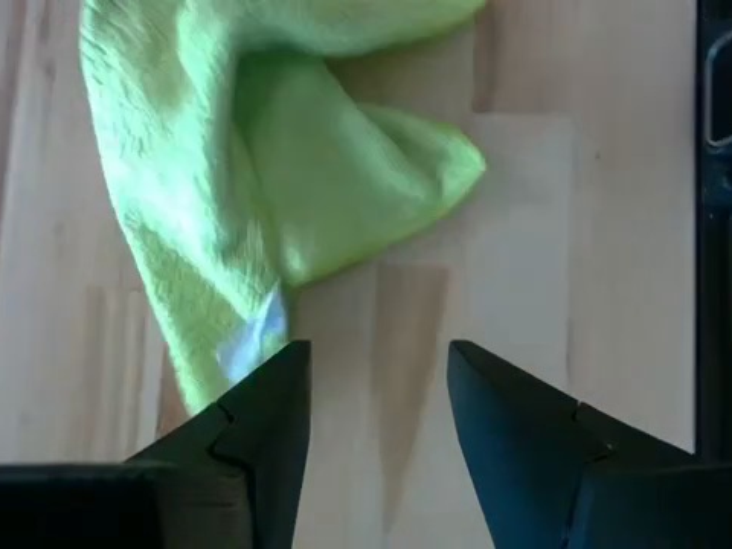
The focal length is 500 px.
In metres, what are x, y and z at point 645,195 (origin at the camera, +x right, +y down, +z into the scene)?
(0.117, -0.033, 0.211)

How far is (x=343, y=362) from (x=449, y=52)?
0.472ft

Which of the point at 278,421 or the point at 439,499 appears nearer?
the point at 278,421

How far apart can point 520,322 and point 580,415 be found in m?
0.141

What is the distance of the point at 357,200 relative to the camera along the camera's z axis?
19.3cm

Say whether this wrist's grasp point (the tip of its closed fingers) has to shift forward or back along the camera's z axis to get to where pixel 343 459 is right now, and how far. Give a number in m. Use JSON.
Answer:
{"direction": "forward", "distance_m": 0.097}

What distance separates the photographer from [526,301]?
209mm

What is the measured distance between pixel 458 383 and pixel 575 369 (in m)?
0.127

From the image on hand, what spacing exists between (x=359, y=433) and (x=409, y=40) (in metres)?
0.171

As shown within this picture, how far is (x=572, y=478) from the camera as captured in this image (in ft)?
0.202

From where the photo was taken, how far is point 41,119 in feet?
0.743

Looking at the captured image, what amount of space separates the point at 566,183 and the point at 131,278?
0.640 feet

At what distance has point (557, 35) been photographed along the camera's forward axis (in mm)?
220

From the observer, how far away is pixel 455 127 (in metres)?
0.216

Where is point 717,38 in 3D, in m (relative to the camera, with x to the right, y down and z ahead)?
(0.147, -0.098, 0.213)

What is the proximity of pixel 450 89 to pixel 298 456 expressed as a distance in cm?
18.2

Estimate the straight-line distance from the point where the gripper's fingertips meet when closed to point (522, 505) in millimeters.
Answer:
43

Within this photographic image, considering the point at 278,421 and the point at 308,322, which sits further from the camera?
the point at 308,322

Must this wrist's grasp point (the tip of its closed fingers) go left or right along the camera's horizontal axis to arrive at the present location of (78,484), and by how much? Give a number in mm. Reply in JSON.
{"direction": "left", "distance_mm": 25}

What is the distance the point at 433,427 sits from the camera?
0.206 m

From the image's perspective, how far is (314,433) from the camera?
208 millimetres

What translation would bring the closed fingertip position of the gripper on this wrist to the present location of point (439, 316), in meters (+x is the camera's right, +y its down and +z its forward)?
(0.026, -0.002, 0.101)

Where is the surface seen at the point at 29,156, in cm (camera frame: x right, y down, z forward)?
(-15.9, -5.6, 22.5)

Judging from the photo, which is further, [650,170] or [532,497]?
[650,170]

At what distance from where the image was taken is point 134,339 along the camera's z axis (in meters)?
0.215
